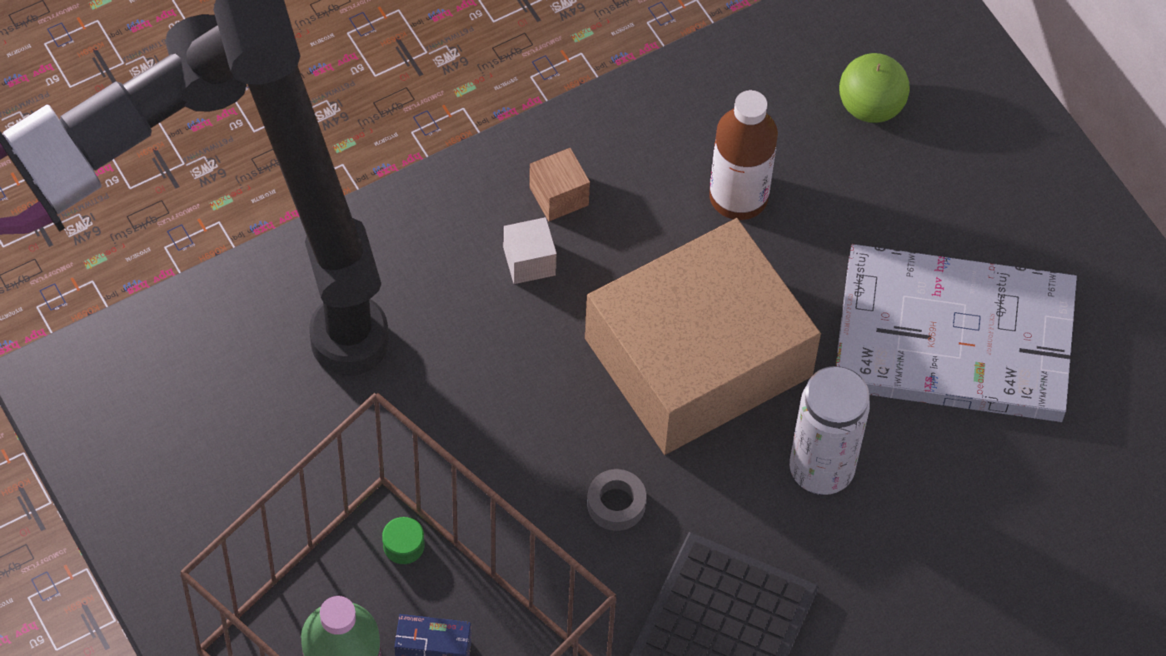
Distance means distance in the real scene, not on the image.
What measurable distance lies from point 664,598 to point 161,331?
55.5 cm

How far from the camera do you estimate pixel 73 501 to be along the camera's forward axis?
2.857 metres

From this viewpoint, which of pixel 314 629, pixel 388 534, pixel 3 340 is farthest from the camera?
pixel 3 340

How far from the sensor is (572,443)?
290.0 centimetres

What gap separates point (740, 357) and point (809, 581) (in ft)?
0.710

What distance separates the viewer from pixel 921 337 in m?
2.940

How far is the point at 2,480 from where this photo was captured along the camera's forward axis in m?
3.907

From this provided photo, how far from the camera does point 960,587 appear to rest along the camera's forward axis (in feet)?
9.310

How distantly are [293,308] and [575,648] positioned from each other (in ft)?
1.690

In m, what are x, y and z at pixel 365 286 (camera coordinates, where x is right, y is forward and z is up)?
(-0.198, 2.798, 0.038)

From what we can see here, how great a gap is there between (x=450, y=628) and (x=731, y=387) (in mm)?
348

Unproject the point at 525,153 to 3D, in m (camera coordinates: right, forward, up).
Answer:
(-0.058, 3.054, 0.173)

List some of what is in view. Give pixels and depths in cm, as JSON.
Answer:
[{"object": "cube", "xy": [559, 184], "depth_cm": 298.7}]

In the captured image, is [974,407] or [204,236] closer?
[974,407]

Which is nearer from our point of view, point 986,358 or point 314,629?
point 314,629

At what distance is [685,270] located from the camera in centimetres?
289.4

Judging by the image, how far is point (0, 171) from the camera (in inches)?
162.58

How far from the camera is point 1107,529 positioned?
9.416 ft
